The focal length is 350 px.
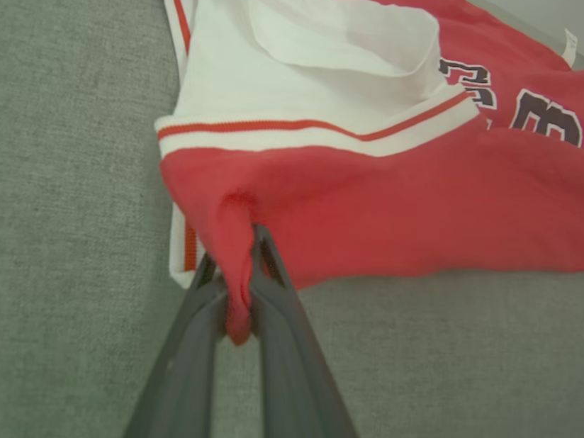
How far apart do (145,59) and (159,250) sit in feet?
0.279

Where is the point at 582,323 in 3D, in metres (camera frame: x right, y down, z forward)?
(0.164, 0.059, 0.214)

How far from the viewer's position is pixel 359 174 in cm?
14.8

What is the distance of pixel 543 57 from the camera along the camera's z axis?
333mm

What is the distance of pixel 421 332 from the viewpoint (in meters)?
0.156

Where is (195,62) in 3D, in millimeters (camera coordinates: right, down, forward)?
(-40, -66, 140)

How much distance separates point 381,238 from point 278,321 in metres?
0.088

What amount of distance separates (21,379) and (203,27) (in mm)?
150

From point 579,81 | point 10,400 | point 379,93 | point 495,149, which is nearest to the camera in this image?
point 10,400

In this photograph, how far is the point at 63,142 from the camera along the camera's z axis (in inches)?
4.38

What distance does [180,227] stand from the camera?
0.385ft

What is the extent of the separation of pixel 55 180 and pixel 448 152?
175 mm

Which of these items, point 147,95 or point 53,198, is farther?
point 147,95

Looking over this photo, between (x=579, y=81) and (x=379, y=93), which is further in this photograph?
(x=579, y=81)

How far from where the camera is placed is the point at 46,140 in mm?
109

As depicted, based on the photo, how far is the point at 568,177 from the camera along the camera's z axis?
0.734 feet

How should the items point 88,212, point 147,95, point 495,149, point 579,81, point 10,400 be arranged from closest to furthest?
1. point 10,400
2. point 88,212
3. point 147,95
4. point 495,149
5. point 579,81

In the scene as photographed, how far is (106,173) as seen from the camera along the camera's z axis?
4.53 inches

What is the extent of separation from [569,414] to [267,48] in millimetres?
230

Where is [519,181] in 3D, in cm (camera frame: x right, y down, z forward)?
(12.5, -2.1, 21.1)

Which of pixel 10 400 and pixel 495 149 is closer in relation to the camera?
pixel 10 400

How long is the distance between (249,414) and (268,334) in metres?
0.061

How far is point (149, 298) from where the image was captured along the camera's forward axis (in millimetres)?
111
